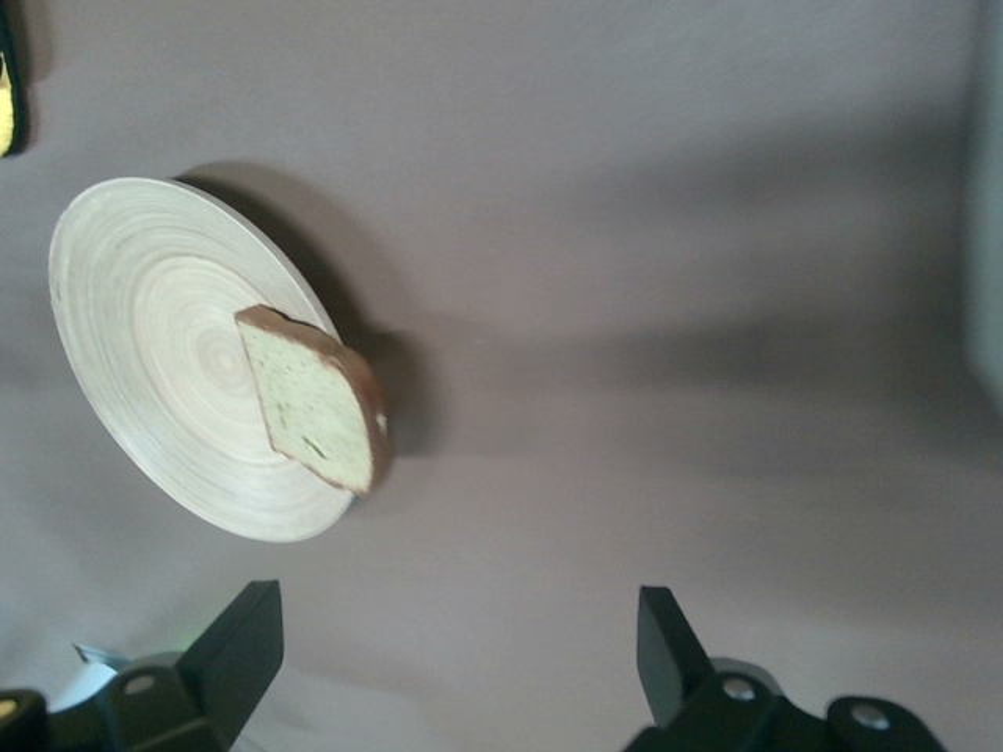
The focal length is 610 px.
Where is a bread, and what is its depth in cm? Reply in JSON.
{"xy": [318, 390], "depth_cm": 38.4}
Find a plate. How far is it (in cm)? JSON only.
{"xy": [154, 262], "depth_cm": 45.4}
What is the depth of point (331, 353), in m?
0.36
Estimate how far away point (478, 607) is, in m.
0.51
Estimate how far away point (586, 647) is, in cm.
48.1
